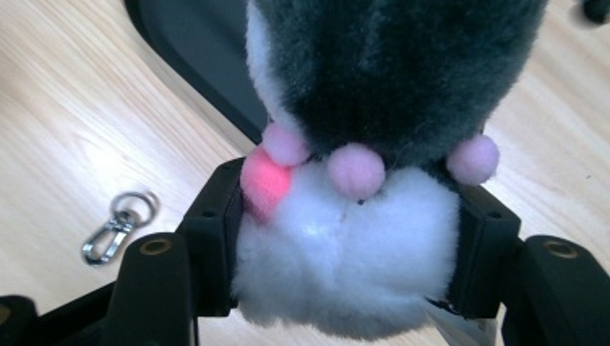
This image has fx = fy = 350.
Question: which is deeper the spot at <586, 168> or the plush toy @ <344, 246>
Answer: the spot at <586, 168>

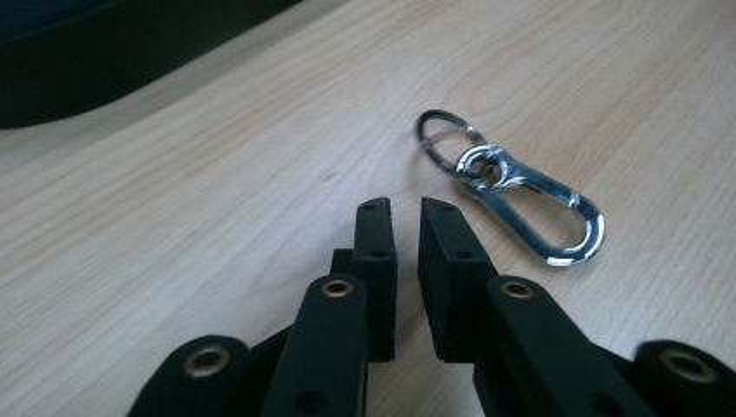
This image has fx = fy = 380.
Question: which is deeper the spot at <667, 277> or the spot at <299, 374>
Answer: the spot at <667, 277>

